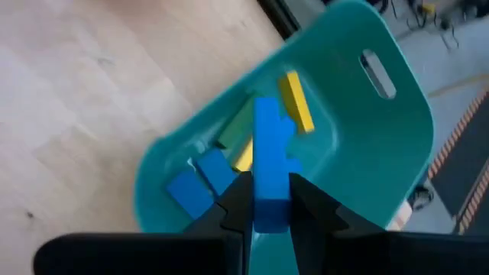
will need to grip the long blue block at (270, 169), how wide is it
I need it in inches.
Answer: 0.5 inches
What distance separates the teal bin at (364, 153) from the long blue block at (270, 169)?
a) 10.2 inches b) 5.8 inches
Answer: a
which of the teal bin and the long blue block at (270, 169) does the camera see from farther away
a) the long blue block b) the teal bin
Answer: b
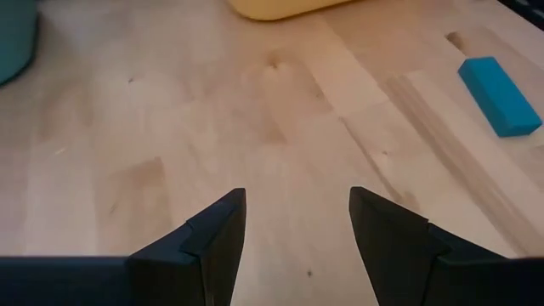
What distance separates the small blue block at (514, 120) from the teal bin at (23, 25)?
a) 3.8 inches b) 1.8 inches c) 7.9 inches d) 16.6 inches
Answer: d
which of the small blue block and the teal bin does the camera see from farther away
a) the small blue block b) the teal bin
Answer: b
